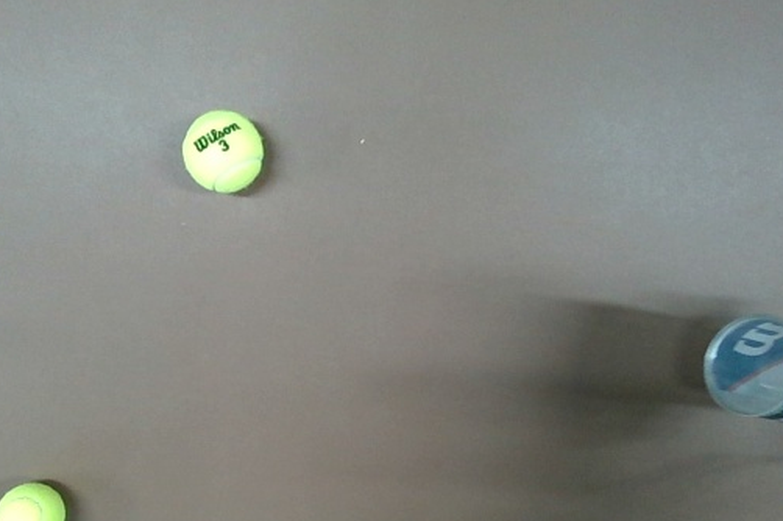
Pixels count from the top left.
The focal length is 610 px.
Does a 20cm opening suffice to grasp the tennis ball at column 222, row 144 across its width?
yes

